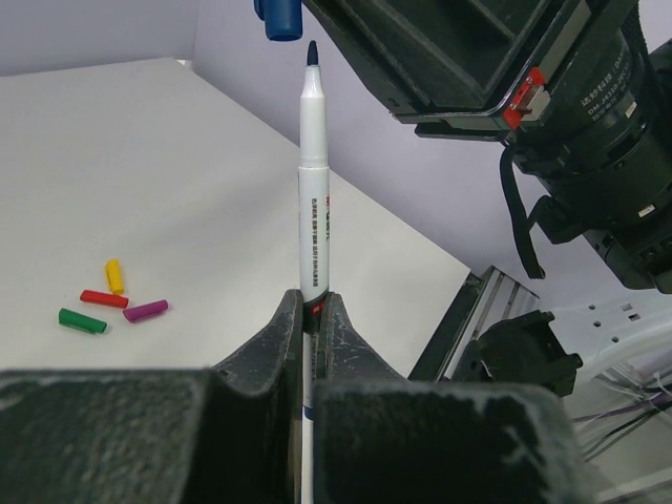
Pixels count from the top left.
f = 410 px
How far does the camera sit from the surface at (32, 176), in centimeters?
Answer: 48.4cm.
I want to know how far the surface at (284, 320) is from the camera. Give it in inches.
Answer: 4.8in.
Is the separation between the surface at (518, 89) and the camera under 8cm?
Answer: No.
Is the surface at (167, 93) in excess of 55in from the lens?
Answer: No.
